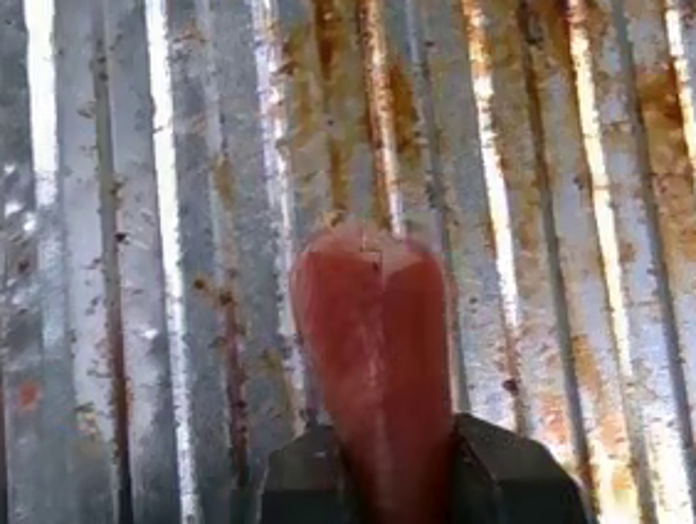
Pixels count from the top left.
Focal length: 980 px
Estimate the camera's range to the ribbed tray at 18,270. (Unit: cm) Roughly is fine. 11 cm
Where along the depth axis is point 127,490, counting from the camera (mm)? 107 mm
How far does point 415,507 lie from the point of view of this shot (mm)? 87 mm
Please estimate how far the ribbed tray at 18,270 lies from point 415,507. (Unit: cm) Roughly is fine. 6 cm
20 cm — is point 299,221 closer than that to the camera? Yes
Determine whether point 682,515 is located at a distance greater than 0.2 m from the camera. No
